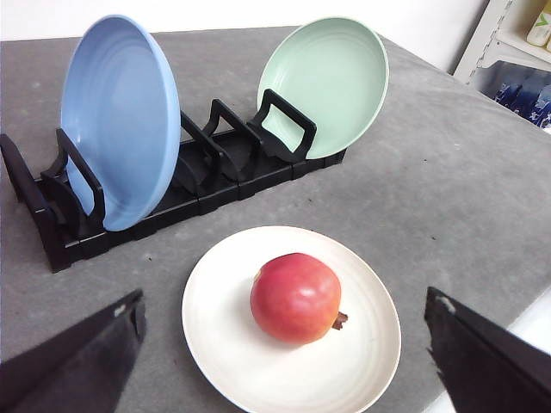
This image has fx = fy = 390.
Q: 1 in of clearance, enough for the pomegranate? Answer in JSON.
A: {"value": false}
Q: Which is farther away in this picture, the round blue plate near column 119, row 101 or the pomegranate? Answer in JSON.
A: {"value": "round blue plate"}
